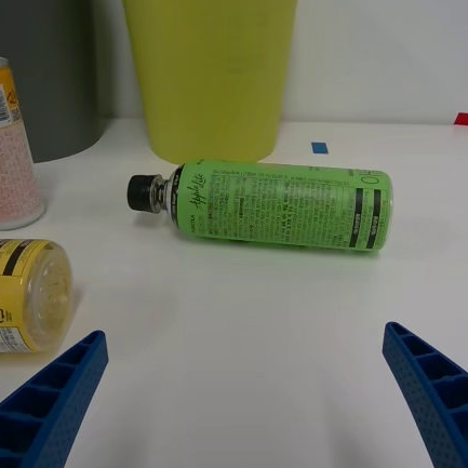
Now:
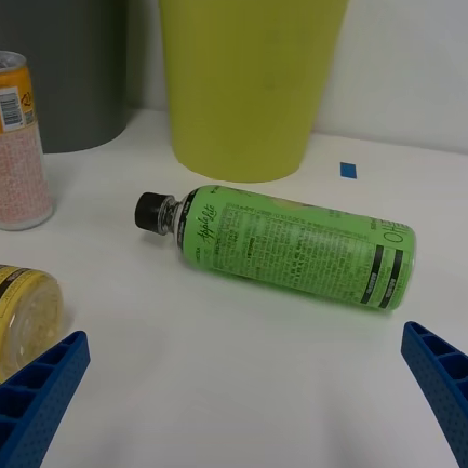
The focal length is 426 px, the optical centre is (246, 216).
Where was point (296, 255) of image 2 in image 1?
[285, 208]
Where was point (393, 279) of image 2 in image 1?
[376, 216]
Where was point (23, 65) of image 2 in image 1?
[5, 65]
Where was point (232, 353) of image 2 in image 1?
[238, 304]
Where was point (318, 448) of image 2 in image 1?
[330, 367]
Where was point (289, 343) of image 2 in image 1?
[289, 289]
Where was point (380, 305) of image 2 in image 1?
[368, 245]
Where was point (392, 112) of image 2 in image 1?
[352, 93]
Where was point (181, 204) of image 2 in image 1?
[169, 181]
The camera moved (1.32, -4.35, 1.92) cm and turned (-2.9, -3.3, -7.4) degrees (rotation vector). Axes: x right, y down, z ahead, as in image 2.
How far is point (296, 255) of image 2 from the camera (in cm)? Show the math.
Match in image 1: (285, 208)
Lens distortion: small
Without the rotation = (285, 208) rotated by (2.9, 3.3, 7.4) degrees = (312, 193)
Parallax in y = 193 − 255 = -62 px
Pixels from centre = 193 − 216 = -23 px
Depth = (focal length × move down − pixels from centre × move ahead) / parallax = (426 × (-4.35) − (-23) × 1.92) / (-62) = (-1853.1 − (-44.16)) / (-62) = -1808.94 / (-62) = 29.2 cm
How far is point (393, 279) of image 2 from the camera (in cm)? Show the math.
Match in image 1: (376, 216)
Lens distortion: small
Without the rotation = (376, 216) rotated by (2.9, 3.3, 7.4) degrees = (404, 213)
Parallax in y = 213 − 279 = -66 px
Pixels from centre = 213 − 216 = -3 px
Depth = (focal length × move down − pixels from centre × move ahead) / parallax = (426 × (-4.35) − (-3) × 1.92) / (-66) = (-1853.1 − (-5.76)) / (-66) = -1847.34 / (-66) = 28.0 cm
